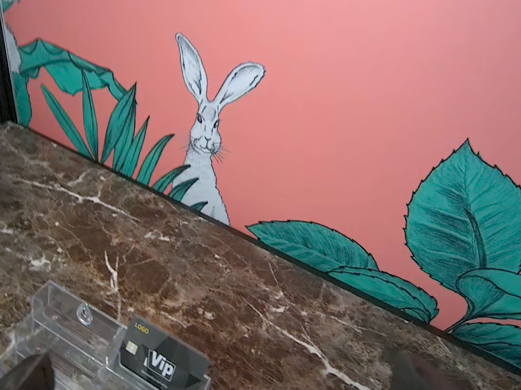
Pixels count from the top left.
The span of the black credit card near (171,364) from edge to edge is forty-six millimetres.
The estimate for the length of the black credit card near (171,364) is eighty-six millimetres.
